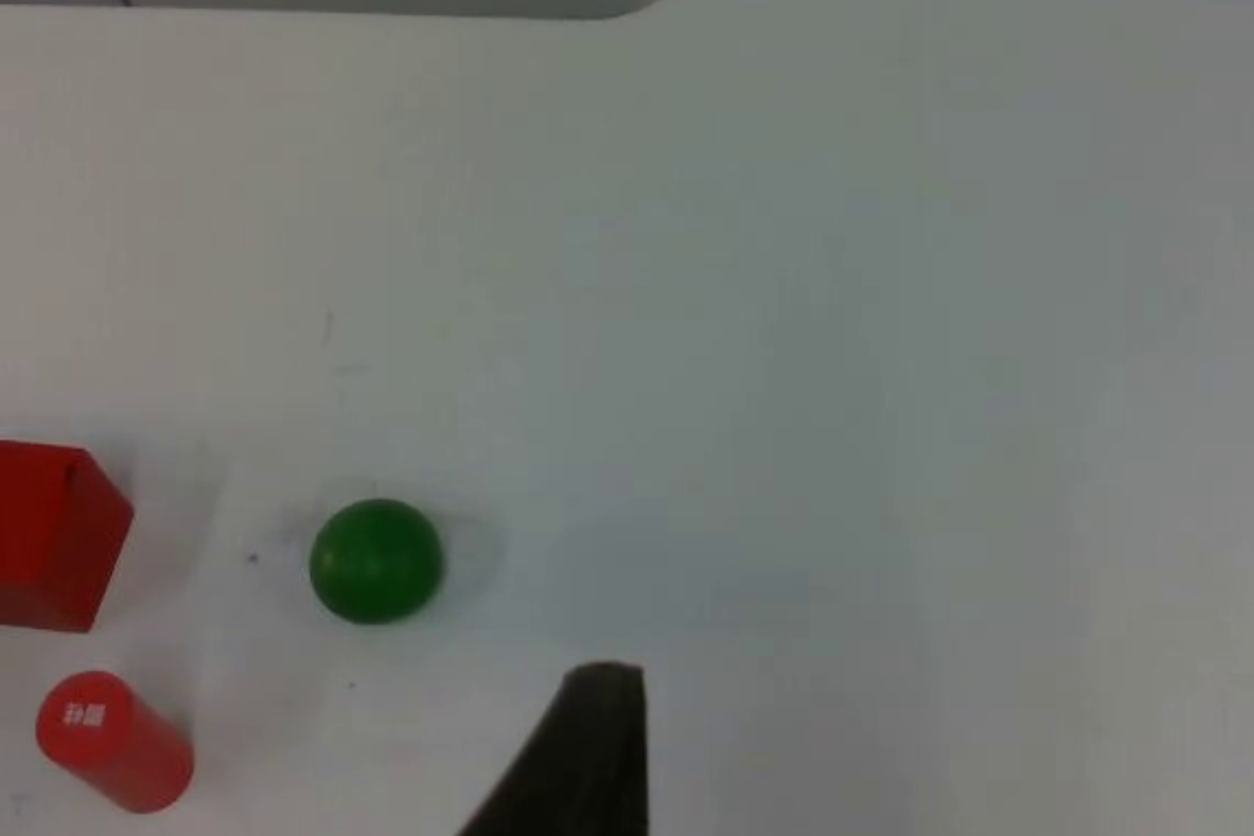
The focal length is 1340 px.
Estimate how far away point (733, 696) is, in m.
0.47
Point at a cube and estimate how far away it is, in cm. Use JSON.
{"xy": [47, 537], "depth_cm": 44.5}
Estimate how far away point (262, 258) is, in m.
0.57
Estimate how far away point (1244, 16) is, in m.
0.66
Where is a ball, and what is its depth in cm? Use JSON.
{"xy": [375, 564], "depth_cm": 45.7}
